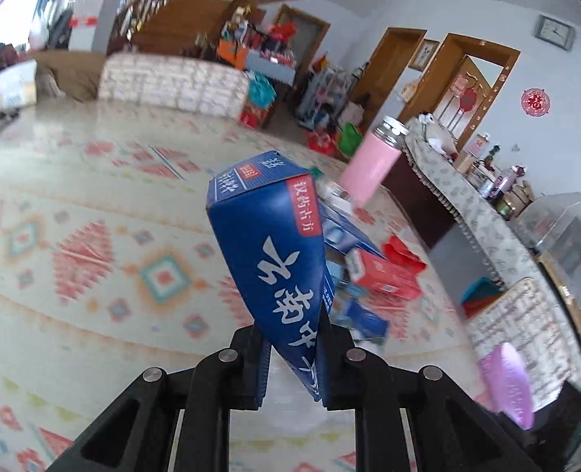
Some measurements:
Of the two, the spot at pixel x=300, y=149 and the spot at pixel x=191, y=57, the farther is the spot at pixel x=191, y=57.
The picture puts the spot at pixel x=424, y=114 at a depth of 1.39 m.
The depth at the spot at pixel x=452, y=282 is 1.54 m.
The spot at pixel x=455, y=192 appears at a camera distance of 1.11 m.
Looking through the camera, the spot at pixel x=309, y=126 is about 3.49 m away.
